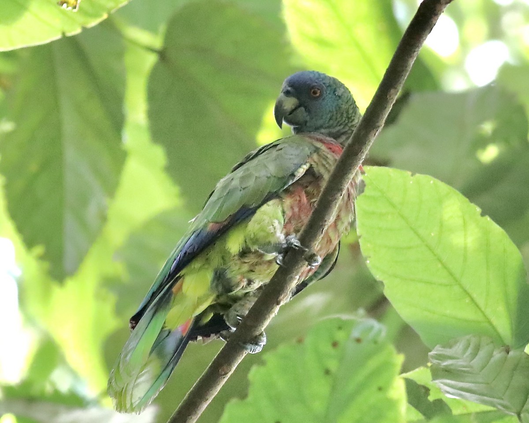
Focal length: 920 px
Report the depth value at the parrot near (242,240). I need it in mm.
=> 849 mm
